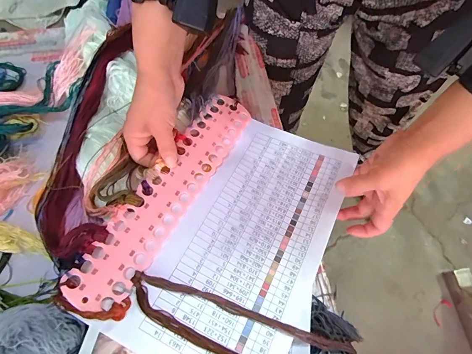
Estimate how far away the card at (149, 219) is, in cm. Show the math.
Opposite edges: (243, 108), (77, 310)
True span ≈ 29.3 cm
Span in pixels = √((243 - 77)² + (310 - 108)²) = 261 px
Focal length ≈ 310 px
Depth = focal length × true span / span in pixels = 310 × 29.3 / 261 = 34.8 cm
